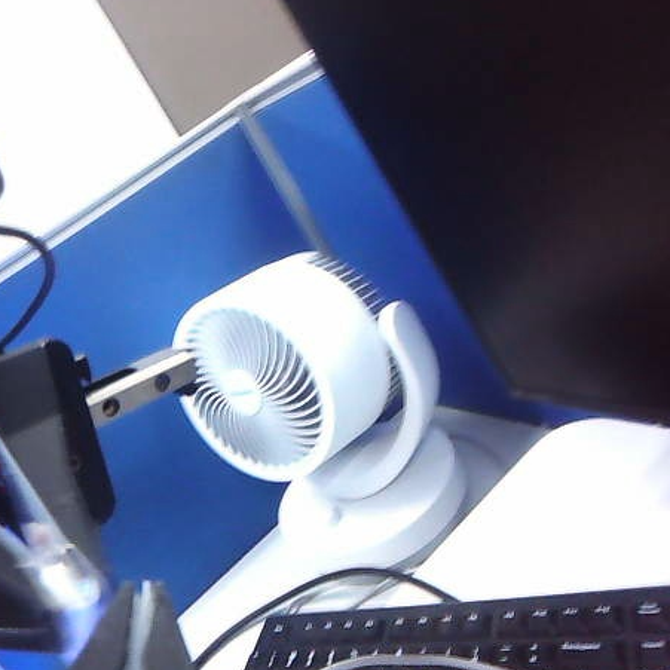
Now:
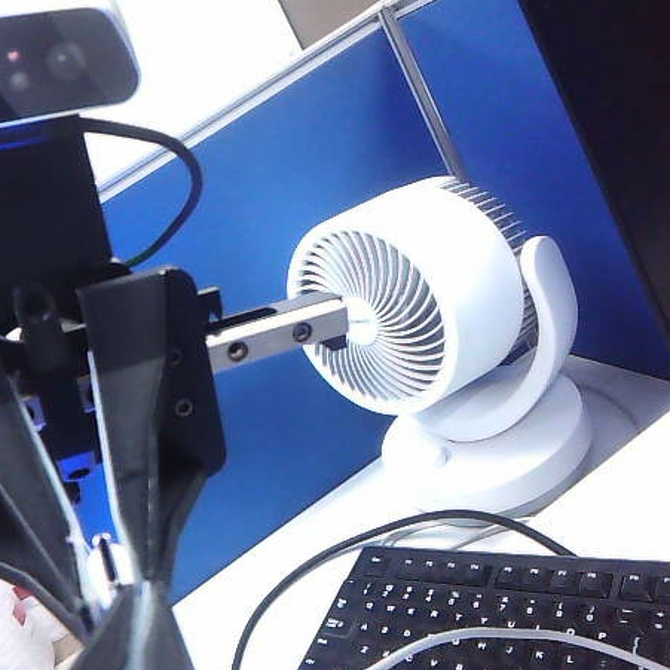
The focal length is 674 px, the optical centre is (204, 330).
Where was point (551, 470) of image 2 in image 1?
[434, 517]
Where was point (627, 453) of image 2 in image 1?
[495, 495]
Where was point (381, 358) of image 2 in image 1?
[266, 427]
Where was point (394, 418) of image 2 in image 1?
[287, 485]
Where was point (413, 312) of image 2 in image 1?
[290, 381]
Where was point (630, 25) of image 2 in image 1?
[434, 124]
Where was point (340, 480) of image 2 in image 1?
[244, 551]
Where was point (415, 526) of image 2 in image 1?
[316, 589]
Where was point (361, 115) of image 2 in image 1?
[229, 199]
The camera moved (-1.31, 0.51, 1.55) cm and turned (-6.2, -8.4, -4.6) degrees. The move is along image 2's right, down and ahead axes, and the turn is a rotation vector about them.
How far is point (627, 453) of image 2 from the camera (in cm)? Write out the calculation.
Match in image 1: (495, 495)
Lens distortion: small
With the camera's turn undone = (495, 495) rotated by (6.2, 8.4, 4.6) degrees = (600, 457)
Disparity in x = 600 − 627 = -27 px
Pixels from centre = 600 − 204 = 396 px
Depth = (focal length × move right − pixels from centre × move ahead) / disparity = (674 × (-1.31) − 396 × 1.55) / (-27) = (-882.94 − 613.8) / (-27) = -1496.74 / (-27) = 55.4 cm
